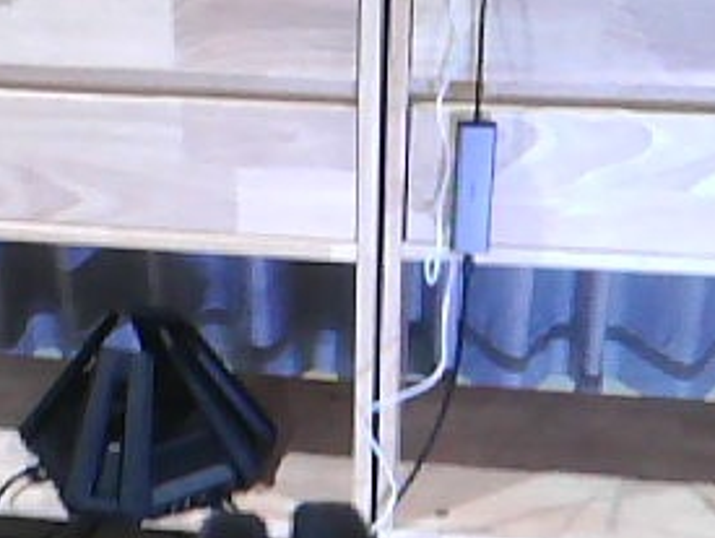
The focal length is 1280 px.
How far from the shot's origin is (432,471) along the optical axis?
1461 millimetres

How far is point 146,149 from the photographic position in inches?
45.48

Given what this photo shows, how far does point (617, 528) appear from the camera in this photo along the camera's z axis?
54.10 inches

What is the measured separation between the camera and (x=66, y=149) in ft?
3.815

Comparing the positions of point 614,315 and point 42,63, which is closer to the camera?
point 42,63

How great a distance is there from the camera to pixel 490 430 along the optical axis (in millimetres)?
1527

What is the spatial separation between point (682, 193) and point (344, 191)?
11.54 inches

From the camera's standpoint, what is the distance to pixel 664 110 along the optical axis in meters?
1.098

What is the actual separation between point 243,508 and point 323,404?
207 millimetres

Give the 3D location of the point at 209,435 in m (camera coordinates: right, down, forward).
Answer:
(-0.159, 0.180, 1.367)

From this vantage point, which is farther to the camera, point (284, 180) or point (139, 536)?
point (139, 536)

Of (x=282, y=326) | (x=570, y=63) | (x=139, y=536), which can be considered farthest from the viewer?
(x=282, y=326)

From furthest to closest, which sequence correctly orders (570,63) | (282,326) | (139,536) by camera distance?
(282,326) → (139,536) → (570,63)

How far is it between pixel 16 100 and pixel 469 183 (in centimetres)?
41.3

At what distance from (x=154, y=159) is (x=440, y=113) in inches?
10.37

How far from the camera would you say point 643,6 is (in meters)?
1.057

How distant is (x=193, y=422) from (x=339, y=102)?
0.435 meters

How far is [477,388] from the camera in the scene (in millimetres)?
1606

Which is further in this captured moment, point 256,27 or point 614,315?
point 614,315

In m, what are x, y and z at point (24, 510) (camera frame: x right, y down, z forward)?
(-0.364, 0.265, 1.383)

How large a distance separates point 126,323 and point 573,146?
0.552 metres

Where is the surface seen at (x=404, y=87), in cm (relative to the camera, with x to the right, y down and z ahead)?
(4.0, -15.7, 110.9)

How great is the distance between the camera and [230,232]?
3.903 feet
